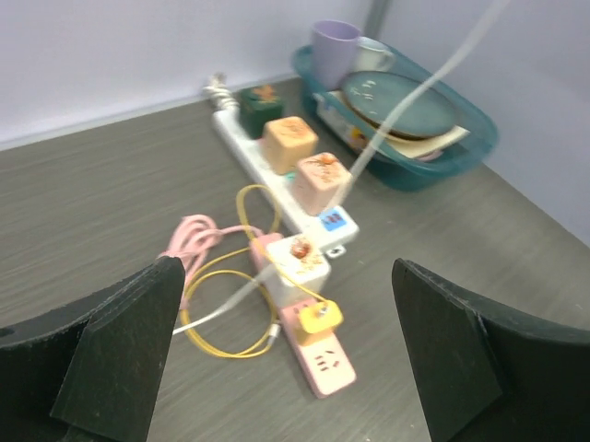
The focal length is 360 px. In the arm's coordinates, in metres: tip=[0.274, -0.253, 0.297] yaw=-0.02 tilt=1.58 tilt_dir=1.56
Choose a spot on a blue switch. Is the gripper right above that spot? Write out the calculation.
Blue switch: pixel (333, 220)
Where the gripper would land: (244, 417)
Error right in the picture ≈ 0.098 m
Error up in the picture ≈ 0.240 m
Picture right, in the arm's axes = (cos(yaw), sin(yaw)) = (cos(-0.02), sin(-0.02)) = (1.000, -0.020)
Picture up, in the arm's axes = (-sin(yaw), cos(yaw)) = (0.020, 1.000)
Move = error right × picture right + error up × picture up = 0.098 × (1.000, -0.020) + 0.240 × (0.020, 1.000) = (0.103, 0.238) m
Goal = tip + move = (0.274, -0.253) + (0.103, 0.238) = (0.377, -0.015) m
Distance to move = √(0.103² + 0.238²) = 0.259 m
Lined up (within 0.02 m)? 0.259 ≥ 0.02, so no
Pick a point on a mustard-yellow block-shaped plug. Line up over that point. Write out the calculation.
Mustard-yellow block-shaped plug: pixel (320, 318)
Where the gripper would land: (244, 417)
Error right in the picture ≈ 0.064 m
Error up in the picture ≈ 0.078 m
Picture right, in the arm's axes = (cos(yaw), sin(yaw)) = (cos(-0.02), sin(-0.02)) = (1.000, -0.020)
Picture up, in the arm's axes = (-sin(yaw), cos(yaw)) = (0.020, 1.000)
Move = error right × picture right + error up × picture up = 0.064 × (1.000, -0.020) + 0.078 × (0.020, 1.000) = (0.066, 0.077) m
Goal = tip + move = (0.274, -0.253) + (0.066, 0.077) = (0.340, -0.176) m
Distance to move = √(0.066² + 0.077²) = 0.101 m
Lined up before the move (within 0.02 m)? 0.101 ≥ 0.02, so no
